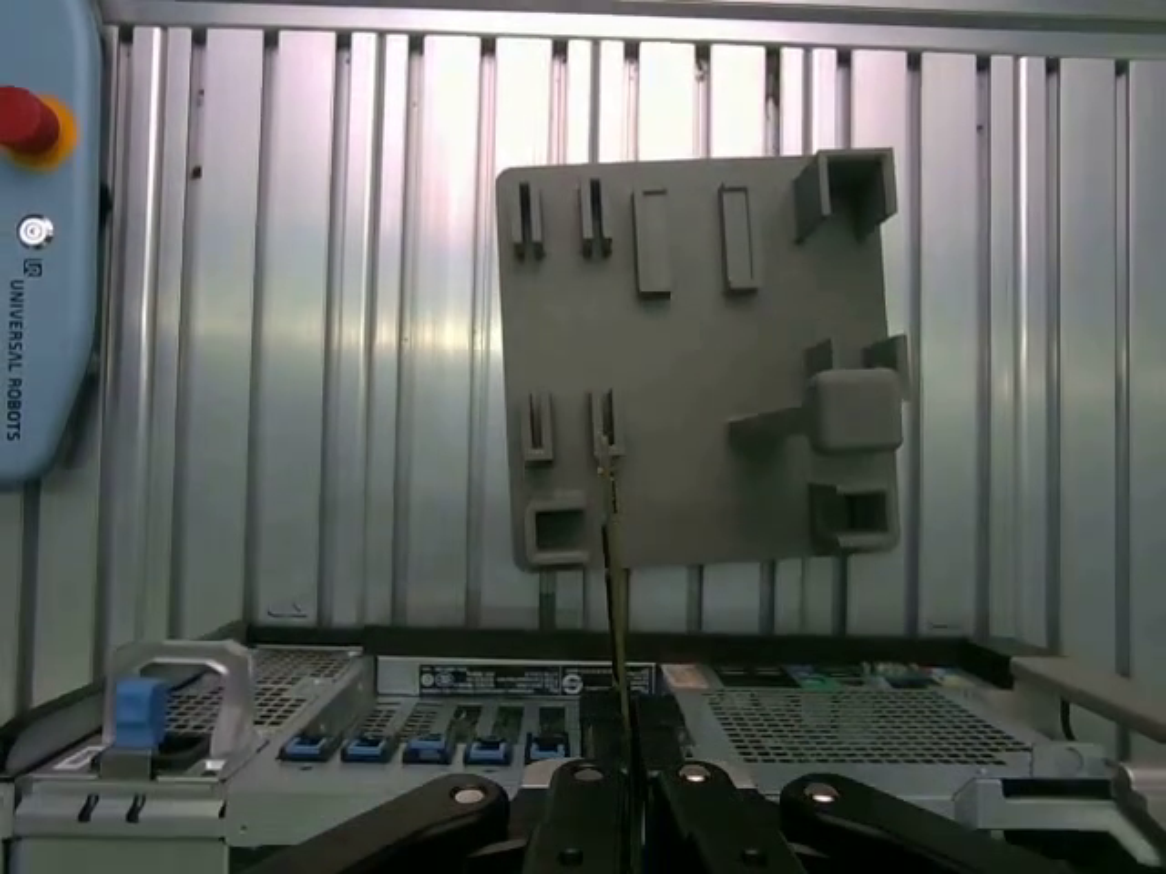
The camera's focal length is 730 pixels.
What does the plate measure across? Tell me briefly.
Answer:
The width across the plate works out to 20.0 centimetres.
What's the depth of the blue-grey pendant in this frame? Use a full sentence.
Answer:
The camera is separated from the blue-grey pendant by 35.3 centimetres.
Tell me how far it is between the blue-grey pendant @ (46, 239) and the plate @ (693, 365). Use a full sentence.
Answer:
The plate lies at a distance from the blue-grey pendant of about 33.1 centimetres.
